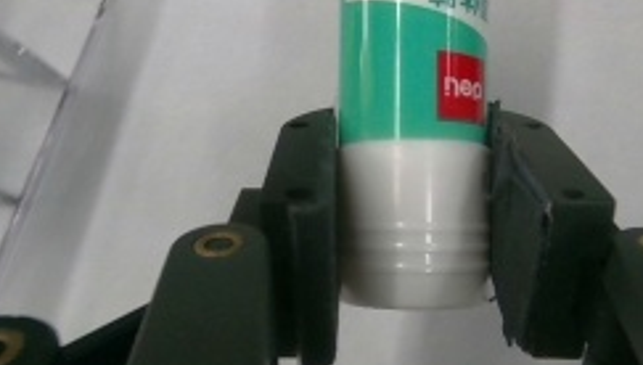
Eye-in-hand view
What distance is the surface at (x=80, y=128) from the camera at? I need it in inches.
7.5 inches

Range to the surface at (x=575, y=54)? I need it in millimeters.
157 millimeters

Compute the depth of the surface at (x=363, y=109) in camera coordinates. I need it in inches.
3.2 inches

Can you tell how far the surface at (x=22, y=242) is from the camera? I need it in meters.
0.183 meters

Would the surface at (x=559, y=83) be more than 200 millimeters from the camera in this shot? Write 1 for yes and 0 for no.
0

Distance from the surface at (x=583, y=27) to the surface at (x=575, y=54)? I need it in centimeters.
0.9 centimeters

